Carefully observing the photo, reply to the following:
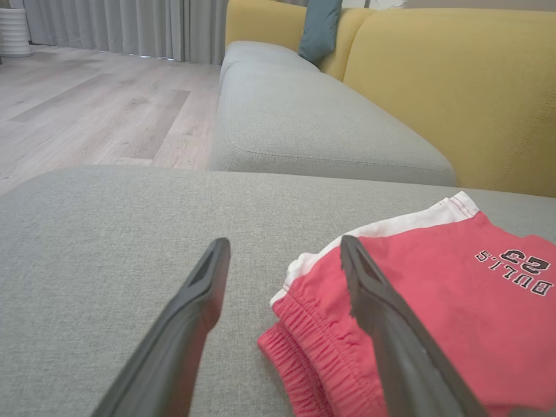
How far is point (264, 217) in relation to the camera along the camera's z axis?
29.8 centimetres

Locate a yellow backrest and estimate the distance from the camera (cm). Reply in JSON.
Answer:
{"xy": [492, 92], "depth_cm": 62.8}

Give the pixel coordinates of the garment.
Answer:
(463, 300)

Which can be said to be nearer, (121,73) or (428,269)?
(428,269)

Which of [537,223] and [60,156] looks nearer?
[537,223]

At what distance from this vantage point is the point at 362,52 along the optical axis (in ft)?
4.324

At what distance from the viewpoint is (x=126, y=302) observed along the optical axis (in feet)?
0.641

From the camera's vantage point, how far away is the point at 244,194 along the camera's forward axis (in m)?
0.342

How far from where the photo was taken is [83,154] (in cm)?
114.5

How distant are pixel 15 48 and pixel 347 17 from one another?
2.764 metres

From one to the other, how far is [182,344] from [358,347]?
4.04 inches

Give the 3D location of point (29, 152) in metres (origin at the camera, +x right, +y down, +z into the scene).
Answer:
(-0.976, -0.223, 1.103)

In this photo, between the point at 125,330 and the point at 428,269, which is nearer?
the point at 125,330

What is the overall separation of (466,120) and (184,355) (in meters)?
0.836

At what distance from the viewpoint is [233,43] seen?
248.4cm

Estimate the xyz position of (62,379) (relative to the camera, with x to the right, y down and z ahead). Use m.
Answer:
(-0.120, 0.095, 0.151)

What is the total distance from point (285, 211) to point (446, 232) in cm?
16.6

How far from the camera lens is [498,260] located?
0.244 meters

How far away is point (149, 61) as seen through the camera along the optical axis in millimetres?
2992
